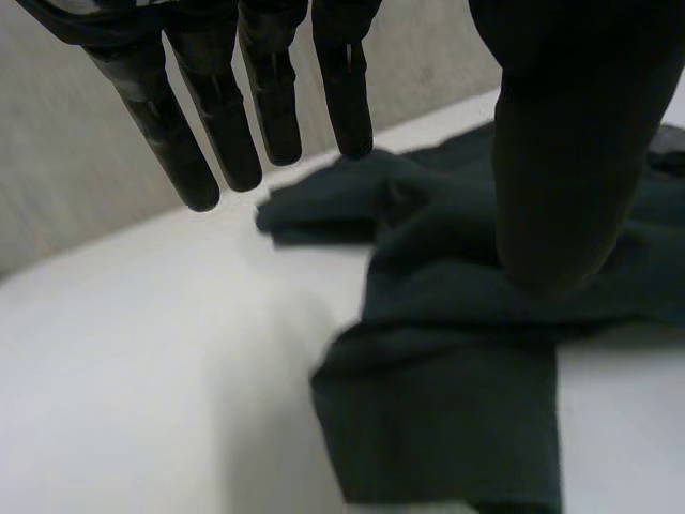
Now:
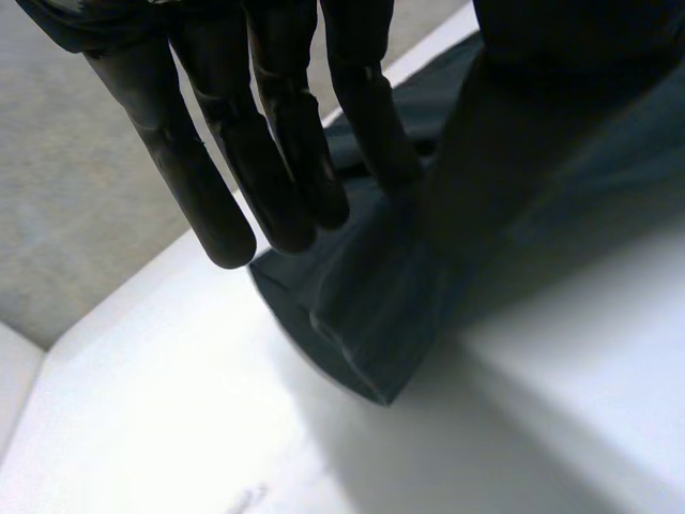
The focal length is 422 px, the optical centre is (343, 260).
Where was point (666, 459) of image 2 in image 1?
out of view
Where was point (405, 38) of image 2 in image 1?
[455, 91]
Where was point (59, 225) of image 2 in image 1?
[50, 163]
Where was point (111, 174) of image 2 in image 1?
[121, 129]
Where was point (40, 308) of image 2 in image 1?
[1, 239]
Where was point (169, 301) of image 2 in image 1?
[135, 284]
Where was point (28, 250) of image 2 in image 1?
[9, 177]
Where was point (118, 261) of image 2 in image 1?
[99, 217]
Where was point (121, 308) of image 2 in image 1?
[85, 270]
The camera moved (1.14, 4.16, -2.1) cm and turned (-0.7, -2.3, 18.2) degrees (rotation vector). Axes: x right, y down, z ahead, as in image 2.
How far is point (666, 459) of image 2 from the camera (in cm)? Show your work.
In image 1: out of view, so can't triangulate
Depth by eye ≈ 13.5 cm
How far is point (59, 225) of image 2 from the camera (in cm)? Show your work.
In image 1: (50, 163)
Lens distortion: small
With the camera's turn undone = (50, 163) rotated by (0.7, 2.3, -18.2) degrees = (58, 252)
Shift in y = 252 − 225 = 27 px
Pixels from centre = 252 − 260 = -8 px
Depth = (focal length × move down − pixels from centre × move ahead) ÷ shift = (422 × 4.16 − (-8) × (-2.1)) ÷ 27 = (1755.52 − 16.8) ÷ 27 = 1738.72 ÷ 27 = 64.4 cm
